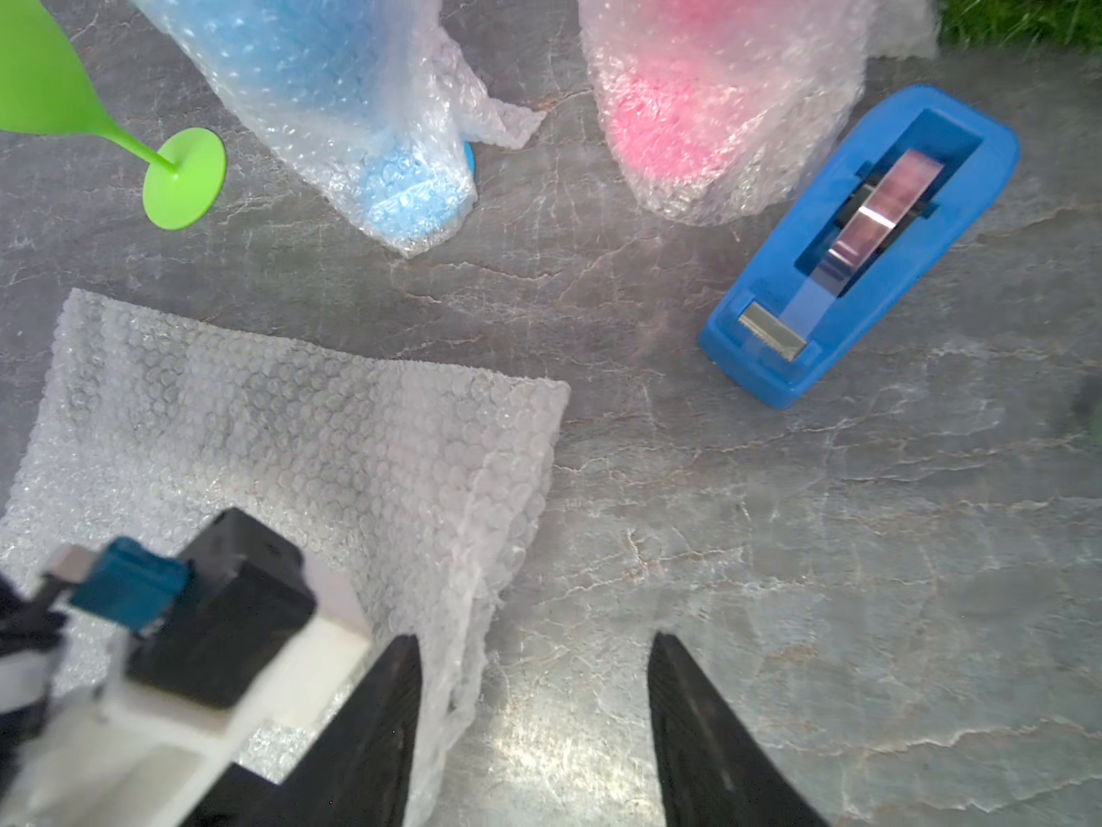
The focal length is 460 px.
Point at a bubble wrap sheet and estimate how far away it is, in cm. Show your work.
Position in the image: (726, 81)
Edges: (600, 112), (848, 112)
Size in the image = 848 - 600 = 248 px
Real size ≈ 11.1 cm
Distance from the camera = focal length × real size / size in the image = 460 × 11.1 / 248 = 20.6 cm
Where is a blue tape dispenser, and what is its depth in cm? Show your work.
Position in the image: (919, 170)
Edges: (804, 191), (908, 289)
Size in the image = √((908 - 804)² + (289 - 191)²) = 143 px
Real size ≈ 5.3 cm
Distance from the camera = focal length × real size / size in the image = 460 × 5.3 / 143 = 17.0 cm
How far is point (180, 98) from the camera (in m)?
0.36
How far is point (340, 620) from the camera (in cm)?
12.5
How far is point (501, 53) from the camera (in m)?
0.29
